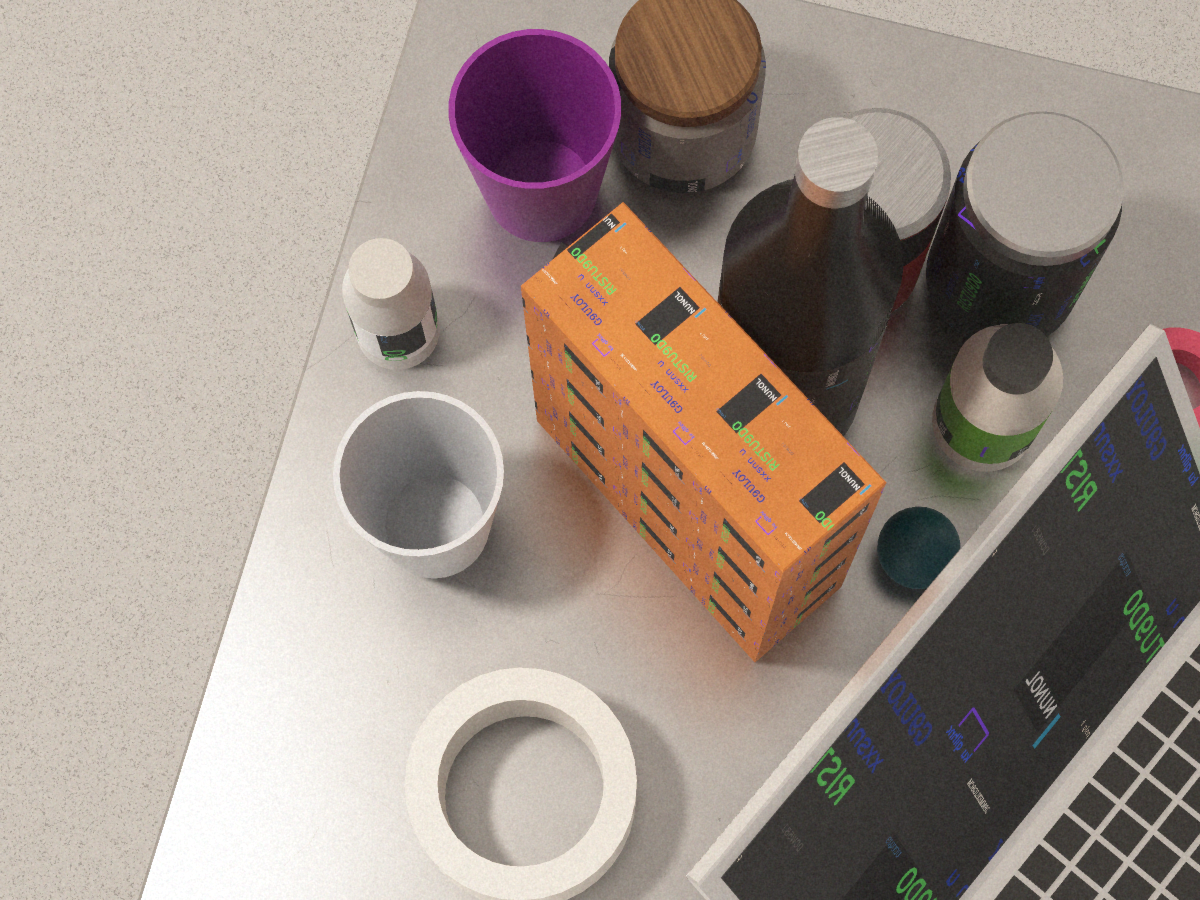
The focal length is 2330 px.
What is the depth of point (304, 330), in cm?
200.2
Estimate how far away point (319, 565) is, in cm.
114.0
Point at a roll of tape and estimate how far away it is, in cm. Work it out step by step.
Position in the image: (490, 708)
Edges: (405, 784), (636, 784)
Size in pixels = 636 - 405 = 231 px
True size: about 10.5 cm
Distance from the camera = focal length * true size / size in pixels = 2330 * 10.5 / 231 = 105.9 cm
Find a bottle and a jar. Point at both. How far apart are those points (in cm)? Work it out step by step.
Bottle: at (390, 305), depth: about 109.3 cm
Jar: at (1025, 224), depth: about 104.7 cm
Offset in the image plane: about 29.2 cm
Depth offset = 109.3 - 104.7 = 4.6 cm
Distance = sqrt(offset in the image plane^2 + depth offset^2) = sqrt(29.2^2 + 4.6^2) = 29.6 cm
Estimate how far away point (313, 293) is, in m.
2.011
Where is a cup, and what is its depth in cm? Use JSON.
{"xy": [536, 129], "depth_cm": 118.5}
